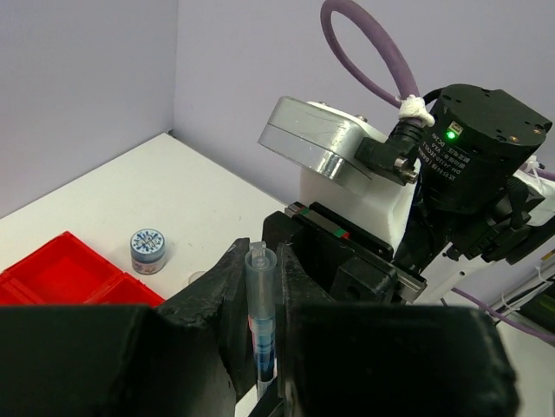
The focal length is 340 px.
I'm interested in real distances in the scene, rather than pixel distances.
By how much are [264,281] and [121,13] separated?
77.2 cm

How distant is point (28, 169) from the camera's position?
689 millimetres

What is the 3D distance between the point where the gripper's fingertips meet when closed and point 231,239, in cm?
66.3

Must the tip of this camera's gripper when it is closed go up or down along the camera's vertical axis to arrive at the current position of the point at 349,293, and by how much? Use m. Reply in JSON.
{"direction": "down", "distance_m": 0.020}

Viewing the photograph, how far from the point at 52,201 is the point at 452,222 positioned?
2.647ft

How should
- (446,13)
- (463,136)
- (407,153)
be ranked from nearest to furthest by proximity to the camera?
(407,153)
(463,136)
(446,13)

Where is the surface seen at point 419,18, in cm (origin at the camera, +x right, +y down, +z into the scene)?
(24.9, -33.9, 59.3)

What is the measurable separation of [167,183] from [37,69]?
0.359m

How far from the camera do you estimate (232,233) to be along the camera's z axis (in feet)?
2.678

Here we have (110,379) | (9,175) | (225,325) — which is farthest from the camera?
(9,175)

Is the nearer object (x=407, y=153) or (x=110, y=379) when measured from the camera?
(x=110, y=379)

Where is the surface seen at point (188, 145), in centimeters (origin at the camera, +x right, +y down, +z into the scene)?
(-27.4, -20.3, 105.1)

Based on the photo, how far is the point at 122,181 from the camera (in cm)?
84.1

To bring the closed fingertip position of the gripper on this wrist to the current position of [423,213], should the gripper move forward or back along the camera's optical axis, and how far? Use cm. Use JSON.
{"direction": "forward", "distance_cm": 6.1}

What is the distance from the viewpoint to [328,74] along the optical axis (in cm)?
72.6

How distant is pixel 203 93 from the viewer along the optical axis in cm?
91.3

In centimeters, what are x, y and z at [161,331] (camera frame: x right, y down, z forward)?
(-1.5, 1.5, 4.3)

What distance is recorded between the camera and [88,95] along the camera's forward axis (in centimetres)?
71.9

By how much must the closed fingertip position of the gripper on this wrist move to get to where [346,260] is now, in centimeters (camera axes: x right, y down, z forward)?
(3.9, 0.6, 1.2)

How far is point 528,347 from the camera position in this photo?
2.624ft

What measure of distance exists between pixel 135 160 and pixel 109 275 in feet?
1.298

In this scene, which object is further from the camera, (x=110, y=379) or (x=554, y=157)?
(x=554, y=157)

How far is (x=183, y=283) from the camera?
695mm

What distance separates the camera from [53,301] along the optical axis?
1.966 ft

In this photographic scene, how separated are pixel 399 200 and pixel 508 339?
0.878 metres
